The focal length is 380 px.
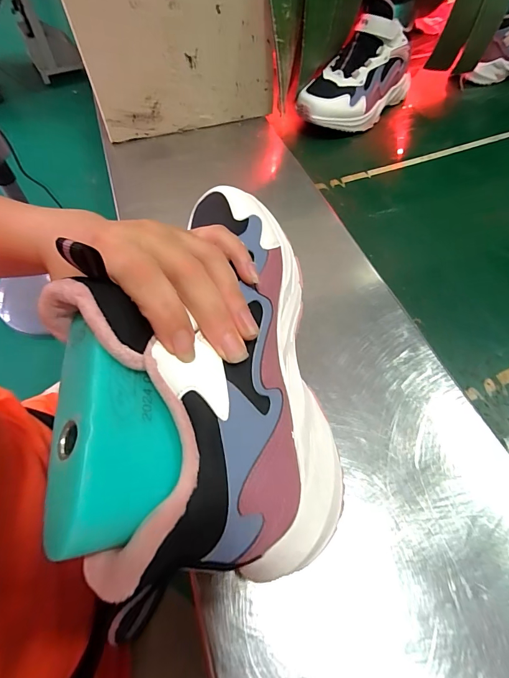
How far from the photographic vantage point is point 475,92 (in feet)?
2.068

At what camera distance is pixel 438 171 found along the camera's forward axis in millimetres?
500

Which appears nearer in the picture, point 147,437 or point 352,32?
point 147,437

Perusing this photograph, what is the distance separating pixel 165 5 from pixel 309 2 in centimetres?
17.9

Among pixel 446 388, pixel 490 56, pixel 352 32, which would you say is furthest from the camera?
pixel 490 56

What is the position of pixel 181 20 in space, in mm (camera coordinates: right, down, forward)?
(-85, -374, 387)

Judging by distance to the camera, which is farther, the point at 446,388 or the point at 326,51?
the point at 326,51

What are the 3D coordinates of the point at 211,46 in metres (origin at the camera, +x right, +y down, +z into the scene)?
(-0.054, -0.371, 0.422)

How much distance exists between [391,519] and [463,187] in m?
0.445

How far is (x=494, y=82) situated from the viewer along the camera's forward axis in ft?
2.026

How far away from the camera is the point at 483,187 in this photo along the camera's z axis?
489 mm

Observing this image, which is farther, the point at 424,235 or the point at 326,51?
the point at 326,51

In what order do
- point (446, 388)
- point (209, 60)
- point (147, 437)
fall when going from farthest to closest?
point (209, 60) > point (446, 388) > point (147, 437)

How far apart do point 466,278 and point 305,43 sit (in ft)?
1.240

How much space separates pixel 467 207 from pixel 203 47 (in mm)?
402

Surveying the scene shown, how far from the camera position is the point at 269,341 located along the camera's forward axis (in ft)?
0.756

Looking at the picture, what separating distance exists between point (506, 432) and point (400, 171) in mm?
361

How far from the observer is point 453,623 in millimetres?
248

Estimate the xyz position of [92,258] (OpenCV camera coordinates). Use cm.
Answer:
(-6.9, -3.7, 16.4)

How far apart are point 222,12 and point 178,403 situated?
471mm

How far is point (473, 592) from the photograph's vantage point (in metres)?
0.253

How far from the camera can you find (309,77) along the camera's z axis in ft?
1.717

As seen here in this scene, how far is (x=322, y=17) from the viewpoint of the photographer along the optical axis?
0.426m
